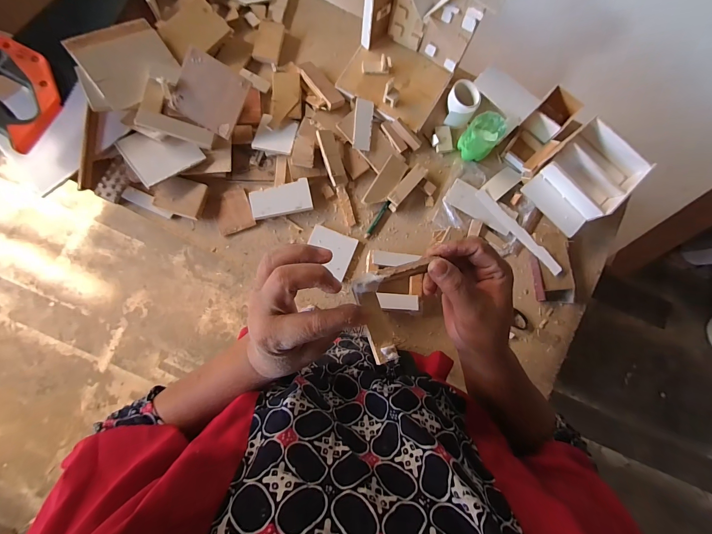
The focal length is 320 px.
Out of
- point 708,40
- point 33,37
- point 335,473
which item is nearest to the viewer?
point 335,473

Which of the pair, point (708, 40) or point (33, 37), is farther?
point (708, 40)

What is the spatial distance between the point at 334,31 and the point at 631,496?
1.973 m

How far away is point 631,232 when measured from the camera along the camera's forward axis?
122.4 centimetres

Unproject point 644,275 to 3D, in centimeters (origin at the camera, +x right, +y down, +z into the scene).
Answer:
(145.3, 4.4, 158.7)

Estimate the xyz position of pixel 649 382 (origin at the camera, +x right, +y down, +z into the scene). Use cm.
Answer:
(134.5, 52.6, 144.5)

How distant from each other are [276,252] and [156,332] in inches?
52.93

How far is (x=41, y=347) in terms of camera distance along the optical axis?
1275 millimetres

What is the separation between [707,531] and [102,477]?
210.5cm

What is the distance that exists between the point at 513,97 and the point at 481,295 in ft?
1.525

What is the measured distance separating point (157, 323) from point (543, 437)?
1411mm

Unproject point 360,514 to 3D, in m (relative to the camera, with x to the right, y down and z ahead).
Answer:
(0.003, 0.165, 0.210)

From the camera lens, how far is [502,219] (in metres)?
0.572

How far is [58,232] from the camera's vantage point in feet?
4.391

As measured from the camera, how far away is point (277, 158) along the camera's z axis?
56.3 centimetres

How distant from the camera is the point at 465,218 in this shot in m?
0.574

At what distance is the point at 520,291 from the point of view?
569mm

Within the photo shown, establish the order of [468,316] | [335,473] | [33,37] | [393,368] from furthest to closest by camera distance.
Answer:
[33,37]
[393,368]
[468,316]
[335,473]

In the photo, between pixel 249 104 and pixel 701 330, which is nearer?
pixel 249 104

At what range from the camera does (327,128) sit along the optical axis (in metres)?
0.558

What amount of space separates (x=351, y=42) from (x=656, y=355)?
1827 millimetres

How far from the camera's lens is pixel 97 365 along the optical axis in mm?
1286
